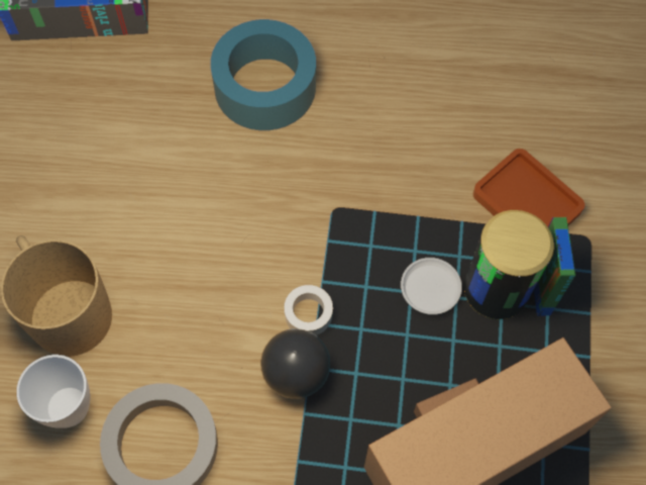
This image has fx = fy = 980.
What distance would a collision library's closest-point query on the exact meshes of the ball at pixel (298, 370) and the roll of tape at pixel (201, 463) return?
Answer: 59 mm
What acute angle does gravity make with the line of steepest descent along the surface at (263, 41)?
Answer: 0°
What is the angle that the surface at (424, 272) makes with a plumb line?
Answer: 89°
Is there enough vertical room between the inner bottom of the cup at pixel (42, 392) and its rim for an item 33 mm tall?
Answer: yes
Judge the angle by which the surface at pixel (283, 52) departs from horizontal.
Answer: 90°
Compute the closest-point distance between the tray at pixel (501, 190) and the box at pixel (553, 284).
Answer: 12 mm
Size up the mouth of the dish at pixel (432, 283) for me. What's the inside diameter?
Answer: 58 mm
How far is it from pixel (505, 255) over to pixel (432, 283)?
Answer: 132 mm
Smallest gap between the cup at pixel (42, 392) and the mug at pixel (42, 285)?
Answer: 17 mm
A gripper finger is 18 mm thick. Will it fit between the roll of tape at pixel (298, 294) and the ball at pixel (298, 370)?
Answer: no
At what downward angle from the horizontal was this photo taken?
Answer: 65°
